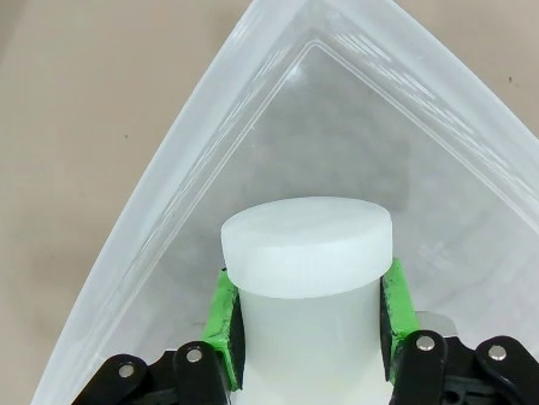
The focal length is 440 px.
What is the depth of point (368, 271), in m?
0.116
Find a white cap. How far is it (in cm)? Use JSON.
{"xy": [319, 245], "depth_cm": 11.1}
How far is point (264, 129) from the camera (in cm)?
14.9
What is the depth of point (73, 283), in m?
0.178
